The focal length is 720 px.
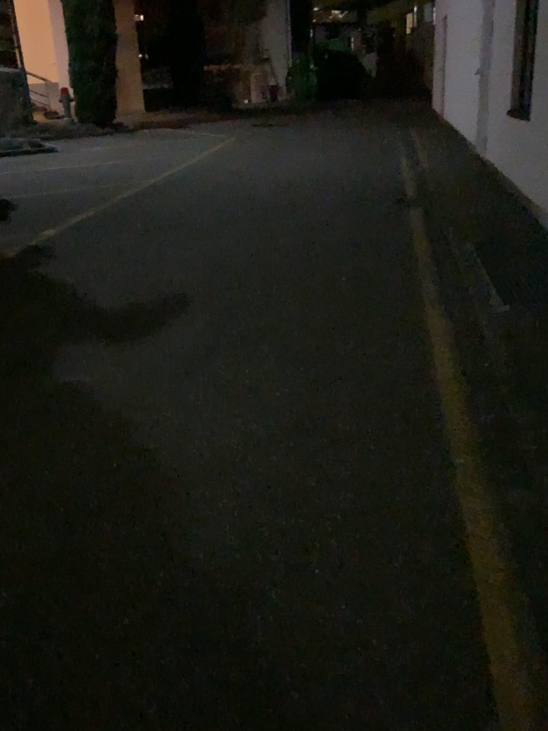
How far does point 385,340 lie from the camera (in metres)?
3.73

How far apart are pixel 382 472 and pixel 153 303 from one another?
2.24 metres

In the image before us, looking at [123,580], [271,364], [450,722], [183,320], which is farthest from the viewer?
[183,320]

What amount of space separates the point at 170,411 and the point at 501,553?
1.48m

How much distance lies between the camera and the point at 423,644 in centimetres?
180

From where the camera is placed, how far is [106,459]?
269cm

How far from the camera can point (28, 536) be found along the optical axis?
88.7 inches

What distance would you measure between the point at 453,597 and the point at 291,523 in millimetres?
566

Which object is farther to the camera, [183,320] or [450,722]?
[183,320]

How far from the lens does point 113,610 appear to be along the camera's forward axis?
194cm

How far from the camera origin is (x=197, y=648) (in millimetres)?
1811

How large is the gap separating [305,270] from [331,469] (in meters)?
2.51

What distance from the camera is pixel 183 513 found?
7.73ft

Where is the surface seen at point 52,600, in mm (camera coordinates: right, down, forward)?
(-614, 652, 1976)

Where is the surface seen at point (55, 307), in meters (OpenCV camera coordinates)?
(-1.33, -0.36, 4.38)

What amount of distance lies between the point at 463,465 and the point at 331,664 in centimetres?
107

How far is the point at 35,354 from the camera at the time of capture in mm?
3710

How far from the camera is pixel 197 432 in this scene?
2.86 meters

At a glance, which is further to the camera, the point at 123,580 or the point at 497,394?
the point at 497,394

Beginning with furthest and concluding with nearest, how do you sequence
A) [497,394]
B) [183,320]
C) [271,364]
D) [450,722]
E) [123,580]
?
[183,320], [271,364], [497,394], [123,580], [450,722]

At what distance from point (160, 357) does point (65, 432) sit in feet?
2.64

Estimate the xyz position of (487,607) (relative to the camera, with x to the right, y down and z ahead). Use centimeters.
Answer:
(57, 64, 191)

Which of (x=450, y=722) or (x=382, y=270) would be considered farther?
(x=382, y=270)
